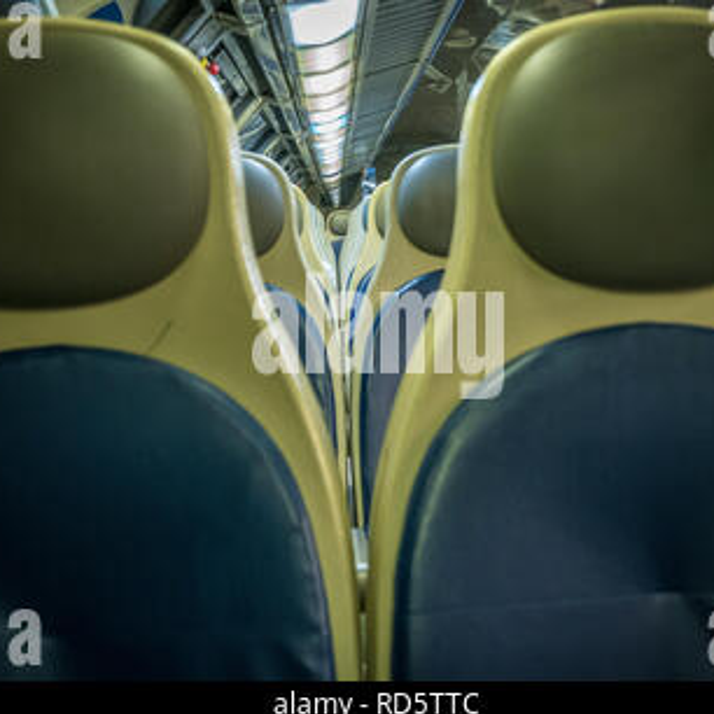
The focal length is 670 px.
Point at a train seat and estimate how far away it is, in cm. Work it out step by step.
Pixel: (404, 297)
Endpoints: (367, 516), (442, 148)
Apparent size = √((442 - 367)² + (516 - 148)²) = 376 px
Actual size ≈ 65.5 cm
Distance from the camera = focal length · actual size / apparent size = 670 · 65.5 / 376 = 116.7 cm
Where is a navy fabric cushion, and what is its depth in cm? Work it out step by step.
Pixel: (383, 374)
Endpoints: (365, 521), (418, 276)
Apparent size = √((418 - 365)² + (521 - 276)²) = 251 px
Actual size ≈ 41.4 cm
Distance from the camera = focal length · actual size / apparent size = 670 · 41.4 / 251 = 110.5 cm
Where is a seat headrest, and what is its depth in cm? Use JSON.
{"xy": [668, 150], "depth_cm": 55.1}
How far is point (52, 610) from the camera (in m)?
0.556
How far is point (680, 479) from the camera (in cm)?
58.2
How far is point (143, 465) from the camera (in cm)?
56.1
